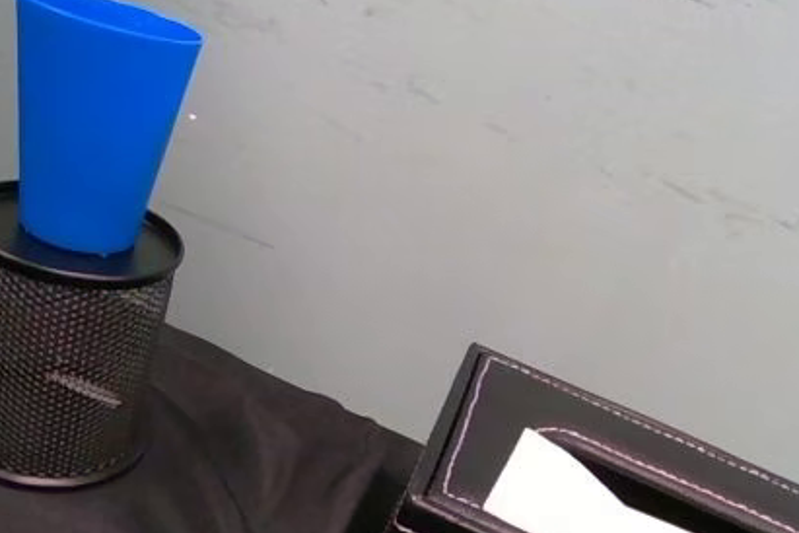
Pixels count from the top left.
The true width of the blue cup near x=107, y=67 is 4.9 cm.
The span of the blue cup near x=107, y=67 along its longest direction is 9.3 cm.
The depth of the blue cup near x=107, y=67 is 24.0 cm.
